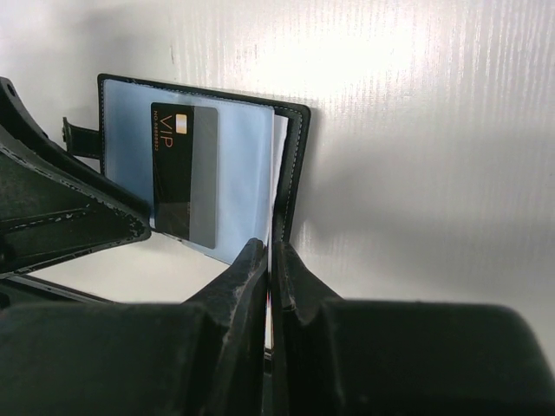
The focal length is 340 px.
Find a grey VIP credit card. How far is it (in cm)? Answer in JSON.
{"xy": [184, 129], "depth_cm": 20.4}
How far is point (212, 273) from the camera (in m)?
0.24
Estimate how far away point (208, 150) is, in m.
0.20
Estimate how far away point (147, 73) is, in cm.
22.1
